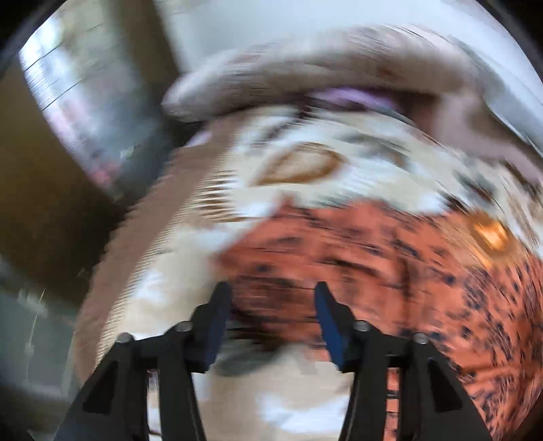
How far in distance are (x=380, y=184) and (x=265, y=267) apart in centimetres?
23.9

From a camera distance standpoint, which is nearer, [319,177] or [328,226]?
[328,226]

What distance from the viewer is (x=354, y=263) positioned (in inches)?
8.19

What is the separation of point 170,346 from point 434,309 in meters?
0.249

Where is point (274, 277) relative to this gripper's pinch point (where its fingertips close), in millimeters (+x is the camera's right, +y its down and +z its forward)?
(4, 12, 84)

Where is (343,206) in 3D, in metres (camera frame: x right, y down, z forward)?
(0.107, -0.039, 0.294)

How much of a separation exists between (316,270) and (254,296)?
0.225 ft

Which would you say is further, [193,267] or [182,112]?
[182,112]

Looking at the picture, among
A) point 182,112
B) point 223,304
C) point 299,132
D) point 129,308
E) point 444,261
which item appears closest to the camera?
point 223,304

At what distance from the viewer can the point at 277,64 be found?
11.70 inches

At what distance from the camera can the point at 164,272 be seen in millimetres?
275

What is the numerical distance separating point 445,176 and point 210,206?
0.464m

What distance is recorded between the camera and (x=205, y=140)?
431 millimetres

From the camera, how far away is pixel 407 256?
0.215 meters

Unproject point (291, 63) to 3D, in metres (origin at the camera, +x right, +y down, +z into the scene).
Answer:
(0.038, -0.314, 0.289)

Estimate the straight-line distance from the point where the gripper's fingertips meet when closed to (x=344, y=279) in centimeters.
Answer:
10.7

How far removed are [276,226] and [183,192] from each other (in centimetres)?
21.9

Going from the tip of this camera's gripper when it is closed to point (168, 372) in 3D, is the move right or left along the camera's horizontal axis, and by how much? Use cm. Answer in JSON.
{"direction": "left", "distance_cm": 3.2}

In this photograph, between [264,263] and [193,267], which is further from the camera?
[193,267]

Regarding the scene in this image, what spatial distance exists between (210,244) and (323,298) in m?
0.229

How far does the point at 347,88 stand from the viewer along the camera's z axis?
1.100 ft

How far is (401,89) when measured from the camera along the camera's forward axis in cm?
30.3

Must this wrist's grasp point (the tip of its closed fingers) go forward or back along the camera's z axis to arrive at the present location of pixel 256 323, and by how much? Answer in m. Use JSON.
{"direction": "forward", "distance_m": 0.091}

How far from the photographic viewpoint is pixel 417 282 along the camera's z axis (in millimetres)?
192

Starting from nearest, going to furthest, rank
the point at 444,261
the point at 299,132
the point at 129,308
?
1. the point at 444,261
2. the point at 129,308
3. the point at 299,132

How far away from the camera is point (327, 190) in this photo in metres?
0.314

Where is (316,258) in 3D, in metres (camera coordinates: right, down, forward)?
(0.048, 0.026, 0.213)
